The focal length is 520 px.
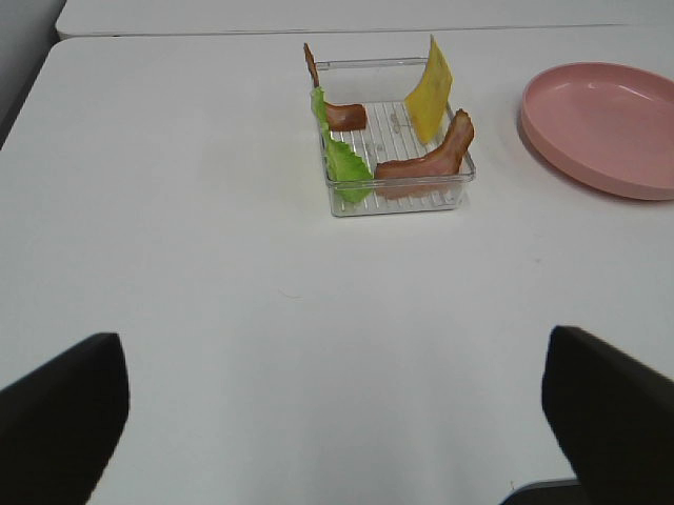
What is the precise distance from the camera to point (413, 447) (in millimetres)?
350

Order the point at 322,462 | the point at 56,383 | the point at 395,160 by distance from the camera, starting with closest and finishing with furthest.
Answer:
the point at 56,383 < the point at 322,462 < the point at 395,160

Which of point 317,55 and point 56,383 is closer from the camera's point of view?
point 56,383

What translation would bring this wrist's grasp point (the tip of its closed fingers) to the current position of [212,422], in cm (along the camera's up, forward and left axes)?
(-10.0, 23.7, 8.4)

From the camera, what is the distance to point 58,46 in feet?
2.170

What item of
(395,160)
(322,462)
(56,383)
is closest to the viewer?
(56,383)

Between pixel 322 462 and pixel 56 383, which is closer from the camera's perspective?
pixel 56 383

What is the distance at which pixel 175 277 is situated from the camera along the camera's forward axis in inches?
17.20

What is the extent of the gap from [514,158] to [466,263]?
0.158 m

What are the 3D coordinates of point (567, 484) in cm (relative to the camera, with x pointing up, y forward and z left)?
(-16.4, 33.8, -14.9)

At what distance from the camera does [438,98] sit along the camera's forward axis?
0.533m

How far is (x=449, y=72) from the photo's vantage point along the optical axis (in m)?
0.512

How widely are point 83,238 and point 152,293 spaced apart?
9.1cm

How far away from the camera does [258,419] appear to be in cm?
36.0

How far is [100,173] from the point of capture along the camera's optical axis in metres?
0.515

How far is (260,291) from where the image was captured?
42.9 centimetres

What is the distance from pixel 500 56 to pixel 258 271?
444mm

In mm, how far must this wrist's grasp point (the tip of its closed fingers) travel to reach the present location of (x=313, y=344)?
284

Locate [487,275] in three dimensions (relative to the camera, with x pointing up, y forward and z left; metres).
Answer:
(-0.039, 0.445, -0.130)

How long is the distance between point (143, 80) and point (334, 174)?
285mm

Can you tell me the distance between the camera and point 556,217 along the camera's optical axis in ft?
1.616

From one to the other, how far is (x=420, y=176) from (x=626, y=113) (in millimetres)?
294

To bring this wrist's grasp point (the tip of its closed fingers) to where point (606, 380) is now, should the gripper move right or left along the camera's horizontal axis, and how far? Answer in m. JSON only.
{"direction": "right", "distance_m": 0.050}

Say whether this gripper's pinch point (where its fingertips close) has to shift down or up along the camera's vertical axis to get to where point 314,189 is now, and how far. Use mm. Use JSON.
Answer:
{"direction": "up", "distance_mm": 71}

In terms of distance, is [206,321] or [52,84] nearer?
[206,321]

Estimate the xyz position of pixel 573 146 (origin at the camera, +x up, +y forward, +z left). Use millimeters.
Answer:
(88, 557, -253)

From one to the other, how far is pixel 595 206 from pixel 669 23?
1.375 ft
